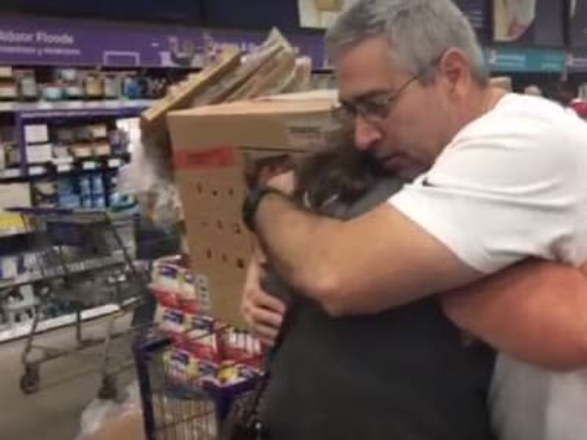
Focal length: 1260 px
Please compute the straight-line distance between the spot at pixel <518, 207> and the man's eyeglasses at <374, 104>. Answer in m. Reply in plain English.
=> The estimated distance from the man's eyeglasses at <374, 104> to the spot at pixel <518, 207> is 0.25 m.
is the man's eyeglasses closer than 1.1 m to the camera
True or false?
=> False
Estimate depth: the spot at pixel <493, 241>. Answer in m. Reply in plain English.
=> In this image, the depth of the spot at pixel <493, 241> is roughly 1.55 m.
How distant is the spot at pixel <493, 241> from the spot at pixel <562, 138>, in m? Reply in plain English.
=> The actual distance between the spot at pixel <562, 138> and the spot at pixel <493, 241> is close to 0.17 m.
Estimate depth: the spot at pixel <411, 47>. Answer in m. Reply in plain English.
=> The distance from the camera to the spot at pixel <411, 47> is 1.63 m.
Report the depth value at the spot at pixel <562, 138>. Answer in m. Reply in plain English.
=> The z-distance from the camera to the spot at pixel <562, 138> is 1.59 m.
